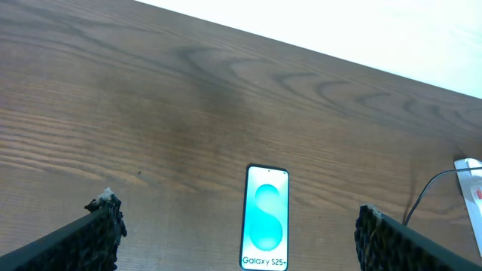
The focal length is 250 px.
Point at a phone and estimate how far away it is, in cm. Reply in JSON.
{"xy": [263, 254], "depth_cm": 37.4}
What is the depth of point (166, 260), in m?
0.338
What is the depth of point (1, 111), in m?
0.347
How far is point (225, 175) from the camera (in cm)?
40.5
